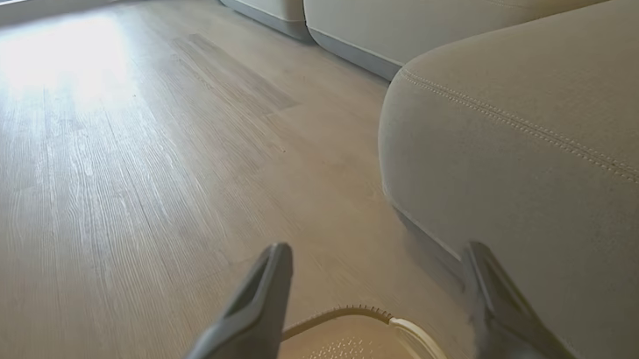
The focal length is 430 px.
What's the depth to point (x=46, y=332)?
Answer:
I'd say 753mm.
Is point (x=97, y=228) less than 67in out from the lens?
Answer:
yes
